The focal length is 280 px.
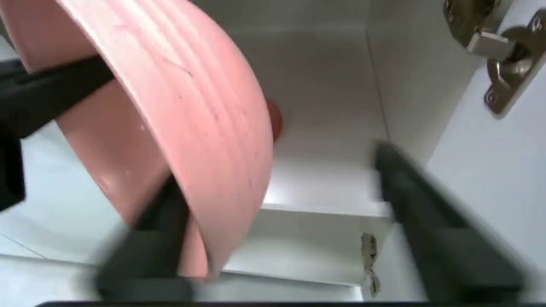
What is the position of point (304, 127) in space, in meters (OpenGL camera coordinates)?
(0.054, 0.043, -0.435)

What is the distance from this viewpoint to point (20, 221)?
45.8 centimetres

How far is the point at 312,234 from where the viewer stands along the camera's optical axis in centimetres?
60.8

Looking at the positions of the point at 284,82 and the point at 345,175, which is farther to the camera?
the point at 284,82

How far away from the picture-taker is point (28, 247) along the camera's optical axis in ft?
1.918

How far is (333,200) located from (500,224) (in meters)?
0.197

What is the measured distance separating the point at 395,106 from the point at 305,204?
0.176 meters

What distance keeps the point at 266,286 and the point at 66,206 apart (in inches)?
18.13

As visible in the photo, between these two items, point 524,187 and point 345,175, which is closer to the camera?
point 524,187

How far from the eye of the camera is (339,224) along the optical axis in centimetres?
61.3

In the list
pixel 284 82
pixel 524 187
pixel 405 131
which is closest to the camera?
pixel 524 187

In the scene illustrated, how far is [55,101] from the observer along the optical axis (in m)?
0.172

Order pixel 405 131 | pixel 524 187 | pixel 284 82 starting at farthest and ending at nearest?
1. pixel 284 82
2. pixel 405 131
3. pixel 524 187

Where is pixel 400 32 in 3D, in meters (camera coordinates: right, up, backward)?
(0.166, 0.156, -0.348)

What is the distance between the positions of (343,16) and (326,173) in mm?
420

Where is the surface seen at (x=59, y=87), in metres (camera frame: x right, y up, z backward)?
(-0.130, 0.042, -0.169)

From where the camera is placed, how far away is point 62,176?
33.4 centimetres

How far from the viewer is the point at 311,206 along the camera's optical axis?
1.137 feet

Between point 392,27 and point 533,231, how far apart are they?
344mm

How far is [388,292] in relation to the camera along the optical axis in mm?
371

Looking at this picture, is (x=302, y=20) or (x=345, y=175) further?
(x=302, y=20)

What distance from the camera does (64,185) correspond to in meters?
0.350

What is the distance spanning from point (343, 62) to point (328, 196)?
0.302m
